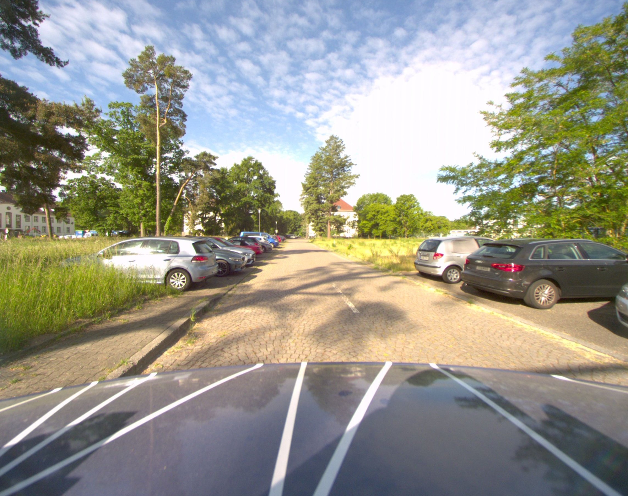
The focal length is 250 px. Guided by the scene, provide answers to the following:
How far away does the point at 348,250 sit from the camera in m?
22.1

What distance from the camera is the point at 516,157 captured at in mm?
10646

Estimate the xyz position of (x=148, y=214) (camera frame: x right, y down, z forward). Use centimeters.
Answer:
(-3358, -669, 4913)

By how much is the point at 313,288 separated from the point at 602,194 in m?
10.1

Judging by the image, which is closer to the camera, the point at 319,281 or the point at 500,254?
the point at 500,254

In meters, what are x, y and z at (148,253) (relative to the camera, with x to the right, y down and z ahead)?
(-4.57, 0.14, 6.73)

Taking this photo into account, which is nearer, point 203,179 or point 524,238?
point 524,238

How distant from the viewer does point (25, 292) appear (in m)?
3.48

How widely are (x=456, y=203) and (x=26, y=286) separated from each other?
40.4ft

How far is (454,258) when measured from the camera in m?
8.06

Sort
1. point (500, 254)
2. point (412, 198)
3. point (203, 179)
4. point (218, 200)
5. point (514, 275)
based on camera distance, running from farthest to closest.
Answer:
point (218, 200) > point (412, 198) > point (203, 179) > point (500, 254) > point (514, 275)

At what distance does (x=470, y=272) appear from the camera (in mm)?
6338

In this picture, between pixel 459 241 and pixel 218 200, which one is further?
pixel 218 200

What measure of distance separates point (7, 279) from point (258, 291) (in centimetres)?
492

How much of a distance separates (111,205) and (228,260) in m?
76.2

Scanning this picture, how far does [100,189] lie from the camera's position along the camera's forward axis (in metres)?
63.0

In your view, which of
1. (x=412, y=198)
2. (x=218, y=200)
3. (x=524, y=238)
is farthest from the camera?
(x=218, y=200)

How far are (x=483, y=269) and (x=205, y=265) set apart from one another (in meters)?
7.00

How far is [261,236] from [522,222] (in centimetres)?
2488

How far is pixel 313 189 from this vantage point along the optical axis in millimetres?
70349

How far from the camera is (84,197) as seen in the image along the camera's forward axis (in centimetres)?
6055

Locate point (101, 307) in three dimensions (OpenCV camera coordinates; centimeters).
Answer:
(-379, 106, 436)

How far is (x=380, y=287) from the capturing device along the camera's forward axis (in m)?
8.27
